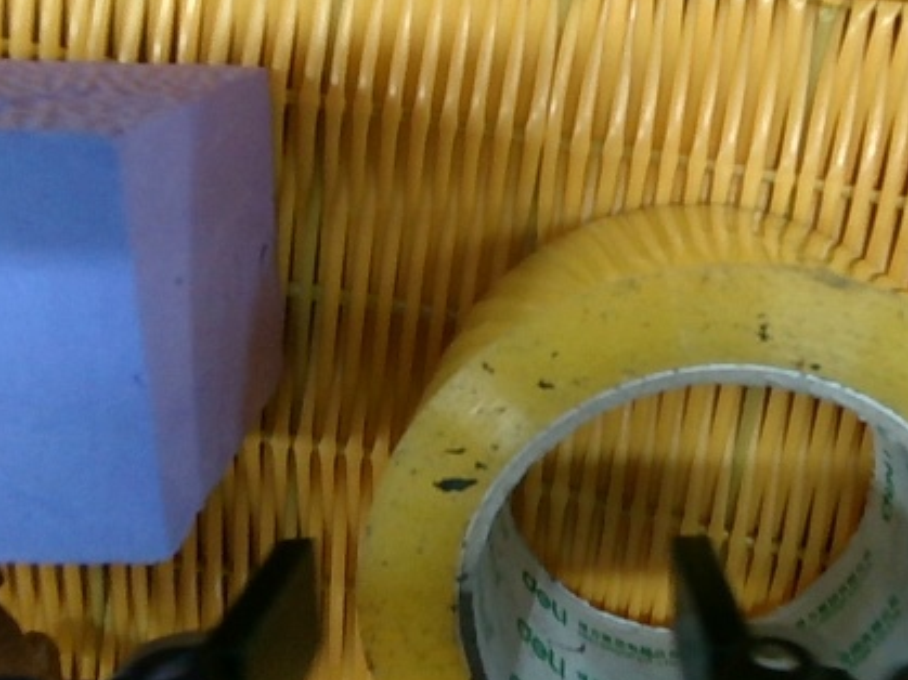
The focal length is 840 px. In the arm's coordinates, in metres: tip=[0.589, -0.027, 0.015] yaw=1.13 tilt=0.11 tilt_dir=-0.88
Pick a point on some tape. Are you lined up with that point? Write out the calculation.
Tape: at (506, 676)
Going straight down, the gripper lands at: (495, 568)
Gap right in the picture ≈ 0.004 m
Gap up in the picture ≈ -0.005 m
Picture right, in the arm's axes = (cos(yaw), sin(yaw)) = (cos(1.13), sin(1.13)) = (0.427, 0.904)
Picture up, in the arm's axes = (-sin(yaw), cos(yaw)) = (-0.904, 0.427)
Move = gap right × picture right + gap up × picture up = 0.004 × (0.427, 0.904) + (-0.005) × (-0.904, 0.427) = (0.006, 0.001) m
New position = tip + move = (0.589, -0.027) + (0.006, 0.001) = (0.595, -0.026) m
Distance to move = √(0.006² + 0.001²) = 0.006 m
Lined up (within 0.02 m)? 0.006 < 0.02, so yes
